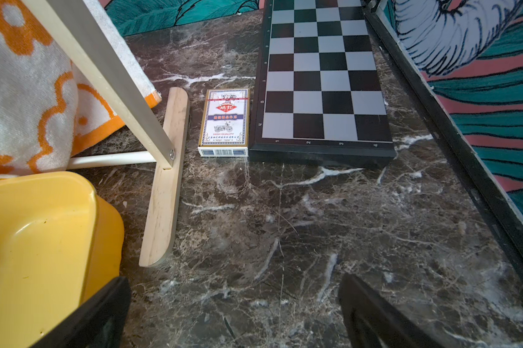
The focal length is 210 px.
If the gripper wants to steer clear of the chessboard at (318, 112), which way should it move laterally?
left
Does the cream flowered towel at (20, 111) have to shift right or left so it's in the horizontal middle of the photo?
right
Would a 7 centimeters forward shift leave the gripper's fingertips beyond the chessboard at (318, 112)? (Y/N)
N
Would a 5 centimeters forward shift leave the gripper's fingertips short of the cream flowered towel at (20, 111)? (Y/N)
Y
